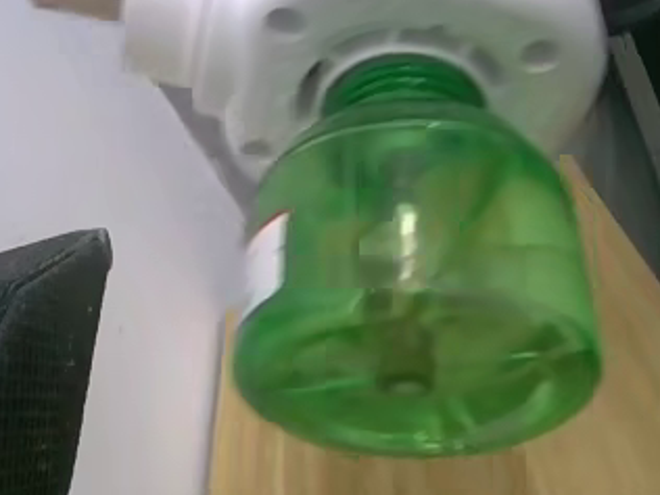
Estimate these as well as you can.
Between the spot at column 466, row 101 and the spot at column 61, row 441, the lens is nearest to the spot at column 61, row 441.
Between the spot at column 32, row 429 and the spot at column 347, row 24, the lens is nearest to the spot at column 32, row 429.
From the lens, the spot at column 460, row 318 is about 9 centimetres away.
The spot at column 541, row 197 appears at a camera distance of 10 centimetres.
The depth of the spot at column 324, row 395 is 10 centimetres.
